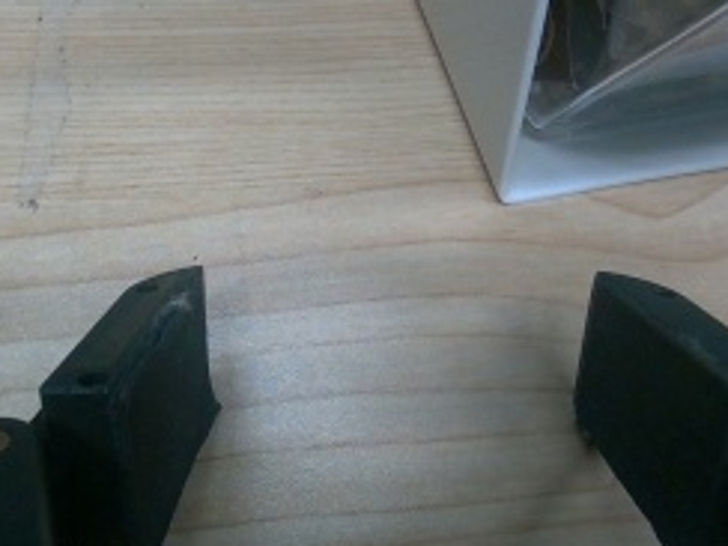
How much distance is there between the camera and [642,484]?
3.06 inches

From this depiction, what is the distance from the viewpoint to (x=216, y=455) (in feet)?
0.33

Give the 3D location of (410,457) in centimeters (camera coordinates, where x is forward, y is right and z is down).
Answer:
(10.1, 0.7, 2.9)

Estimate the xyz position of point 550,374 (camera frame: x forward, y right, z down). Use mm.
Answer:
(109, 31, 17)

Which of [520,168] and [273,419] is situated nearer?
[273,419]

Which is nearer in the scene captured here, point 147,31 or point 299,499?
point 299,499

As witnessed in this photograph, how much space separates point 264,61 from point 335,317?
65mm

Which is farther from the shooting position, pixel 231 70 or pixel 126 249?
pixel 231 70

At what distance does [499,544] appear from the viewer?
3.75 inches

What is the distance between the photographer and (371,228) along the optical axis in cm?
12.2

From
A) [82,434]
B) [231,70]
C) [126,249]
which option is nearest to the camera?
[82,434]

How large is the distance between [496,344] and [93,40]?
0.11m

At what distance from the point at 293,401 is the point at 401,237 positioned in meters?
0.04

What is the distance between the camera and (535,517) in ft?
0.32

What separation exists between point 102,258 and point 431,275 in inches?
2.35

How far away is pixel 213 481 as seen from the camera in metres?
0.10

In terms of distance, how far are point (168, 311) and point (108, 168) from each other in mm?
61

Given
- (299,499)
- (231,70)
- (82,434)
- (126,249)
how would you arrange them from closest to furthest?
(82,434) → (299,499) → (126,249) → (231,70)

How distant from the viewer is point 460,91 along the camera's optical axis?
135 millimetres

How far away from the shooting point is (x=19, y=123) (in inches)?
5.17

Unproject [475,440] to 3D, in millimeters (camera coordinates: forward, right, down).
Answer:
(103, 18, 27)

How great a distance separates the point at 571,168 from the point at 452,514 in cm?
7.1

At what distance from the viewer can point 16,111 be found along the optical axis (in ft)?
0.44
